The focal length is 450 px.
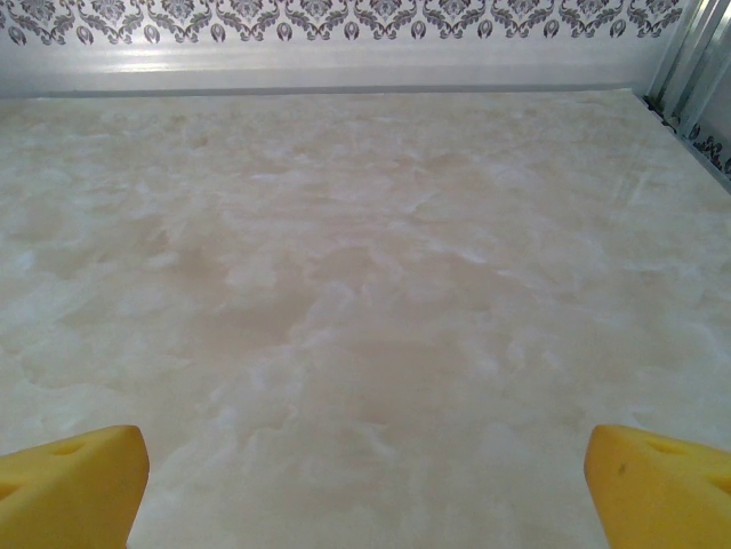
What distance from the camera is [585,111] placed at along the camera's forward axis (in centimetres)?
38.0

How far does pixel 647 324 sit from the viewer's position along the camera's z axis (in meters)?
0.222

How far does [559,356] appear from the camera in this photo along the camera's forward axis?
0.686ft

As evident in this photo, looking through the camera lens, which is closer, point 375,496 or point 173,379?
point 375,496

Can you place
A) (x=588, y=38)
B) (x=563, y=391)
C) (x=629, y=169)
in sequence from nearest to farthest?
(x=563, y=391) → (x=629, y=169) → (x=588, y=38)

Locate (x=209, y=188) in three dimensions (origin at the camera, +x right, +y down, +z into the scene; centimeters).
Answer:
(-10.6, -6.2, 30.5)

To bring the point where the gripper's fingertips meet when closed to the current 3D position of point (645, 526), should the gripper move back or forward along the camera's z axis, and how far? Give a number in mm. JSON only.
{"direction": "back", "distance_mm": 17}

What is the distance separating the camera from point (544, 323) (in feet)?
0.731

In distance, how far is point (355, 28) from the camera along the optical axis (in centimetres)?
39.7

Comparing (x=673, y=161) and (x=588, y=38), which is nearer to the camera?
(x=673, y=161)

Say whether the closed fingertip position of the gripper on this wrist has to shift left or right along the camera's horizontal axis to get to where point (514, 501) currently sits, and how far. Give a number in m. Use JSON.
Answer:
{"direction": "right", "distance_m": 0.054}

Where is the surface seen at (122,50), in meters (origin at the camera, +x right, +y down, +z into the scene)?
(-0.221, -0.208, 0.404)

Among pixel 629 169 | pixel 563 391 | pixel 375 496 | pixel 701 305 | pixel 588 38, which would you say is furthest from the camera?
pixel 588 38

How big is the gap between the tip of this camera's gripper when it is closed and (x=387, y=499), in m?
0.087

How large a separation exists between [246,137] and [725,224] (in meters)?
0.335

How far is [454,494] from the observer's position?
0.549 ft

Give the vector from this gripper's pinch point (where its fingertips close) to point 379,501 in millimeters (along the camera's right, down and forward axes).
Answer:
(5, 47, 72)

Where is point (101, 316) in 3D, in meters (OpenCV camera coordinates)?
(-0.135, 0.019, 0.227)

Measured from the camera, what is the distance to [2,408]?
0.192 meters

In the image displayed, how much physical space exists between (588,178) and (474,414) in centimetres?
20.6

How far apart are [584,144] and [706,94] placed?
0.166 metres

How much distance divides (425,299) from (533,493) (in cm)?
10.2

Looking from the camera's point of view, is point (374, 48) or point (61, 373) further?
point (374, 48)

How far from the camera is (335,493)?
6.61 inches

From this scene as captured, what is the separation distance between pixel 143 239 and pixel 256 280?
82 mm

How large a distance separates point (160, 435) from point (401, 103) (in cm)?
32.2

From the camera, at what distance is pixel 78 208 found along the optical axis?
29.1cm
